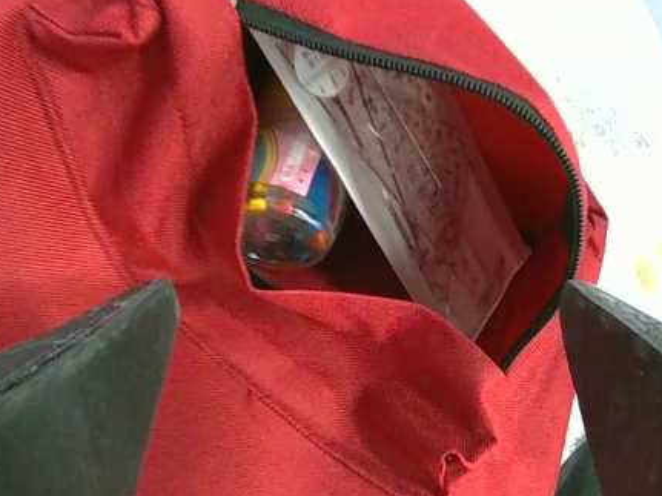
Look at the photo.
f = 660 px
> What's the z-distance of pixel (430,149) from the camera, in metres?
0.262 metres.
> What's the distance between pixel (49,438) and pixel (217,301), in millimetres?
140 millimetres.
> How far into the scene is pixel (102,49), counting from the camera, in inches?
7.3 inches.
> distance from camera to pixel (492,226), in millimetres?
289 millimetres.
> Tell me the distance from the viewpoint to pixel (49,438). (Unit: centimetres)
9.6 centimetres.
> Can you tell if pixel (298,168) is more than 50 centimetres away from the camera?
No.
